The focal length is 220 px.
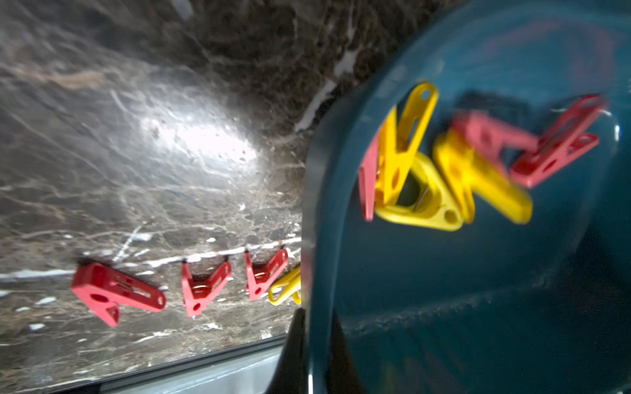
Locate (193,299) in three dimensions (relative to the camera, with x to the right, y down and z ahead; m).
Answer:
(-0.081, 0.071, 0.154)

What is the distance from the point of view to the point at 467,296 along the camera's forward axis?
0.538 ft

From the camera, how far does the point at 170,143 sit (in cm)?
9.0

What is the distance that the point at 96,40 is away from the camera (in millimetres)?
63

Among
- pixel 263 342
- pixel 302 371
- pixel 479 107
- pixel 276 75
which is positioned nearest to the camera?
pixel 302 371

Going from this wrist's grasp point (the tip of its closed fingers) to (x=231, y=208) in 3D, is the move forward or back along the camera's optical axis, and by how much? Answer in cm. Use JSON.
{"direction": "forward", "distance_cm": 3.0}

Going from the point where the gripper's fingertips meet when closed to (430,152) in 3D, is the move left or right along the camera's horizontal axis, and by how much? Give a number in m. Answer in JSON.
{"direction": "right", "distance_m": 0.063}

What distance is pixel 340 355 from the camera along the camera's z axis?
0.219ft

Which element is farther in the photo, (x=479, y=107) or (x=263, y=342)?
(x=263, y=342)

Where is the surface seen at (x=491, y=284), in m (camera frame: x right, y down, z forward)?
(0.138, 0.066, 0.168)

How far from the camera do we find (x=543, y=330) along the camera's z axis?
15.1cm

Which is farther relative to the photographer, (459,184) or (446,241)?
(446,241)

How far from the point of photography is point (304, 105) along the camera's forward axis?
0.323ft

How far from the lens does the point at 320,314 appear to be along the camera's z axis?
6.6cm

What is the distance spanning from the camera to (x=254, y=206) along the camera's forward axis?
0.130m

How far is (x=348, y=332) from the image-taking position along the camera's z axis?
0.455 feet

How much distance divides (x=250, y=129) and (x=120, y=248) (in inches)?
3.70

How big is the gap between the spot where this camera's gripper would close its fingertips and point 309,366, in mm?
26

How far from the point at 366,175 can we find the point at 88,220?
12.8cm

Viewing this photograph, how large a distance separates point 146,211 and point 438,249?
0.563ft

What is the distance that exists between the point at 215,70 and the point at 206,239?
0.304 feet

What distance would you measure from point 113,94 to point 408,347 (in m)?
0.186

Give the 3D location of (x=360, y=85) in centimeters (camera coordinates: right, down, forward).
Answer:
(2.3, -4.5, 10.0)

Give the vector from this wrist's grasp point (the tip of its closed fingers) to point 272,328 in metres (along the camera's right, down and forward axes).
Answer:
(-0.050, 0.120, 0.199)

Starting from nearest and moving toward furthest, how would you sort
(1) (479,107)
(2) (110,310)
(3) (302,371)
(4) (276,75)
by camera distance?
1. (3) (302,371)
2. (4) (276,75)
3. (1) (479,107)
4. (2) (110,310)

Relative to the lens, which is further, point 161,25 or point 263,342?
point 263,342

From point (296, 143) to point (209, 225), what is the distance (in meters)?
0.068
